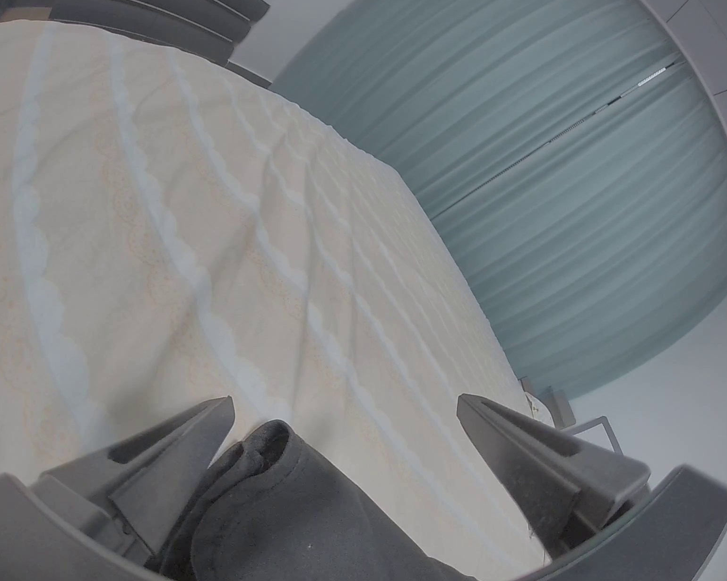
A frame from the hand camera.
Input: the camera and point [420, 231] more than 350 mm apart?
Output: Yes.
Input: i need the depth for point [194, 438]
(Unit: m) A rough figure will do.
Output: About 0.06 m.
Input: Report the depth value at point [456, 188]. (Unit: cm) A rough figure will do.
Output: About 132 cm.
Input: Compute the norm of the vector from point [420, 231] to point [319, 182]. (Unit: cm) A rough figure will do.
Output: About 54 cm.
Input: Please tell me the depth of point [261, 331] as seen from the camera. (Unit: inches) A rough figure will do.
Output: About 6 in.
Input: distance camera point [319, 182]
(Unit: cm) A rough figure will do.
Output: About 32 cm.
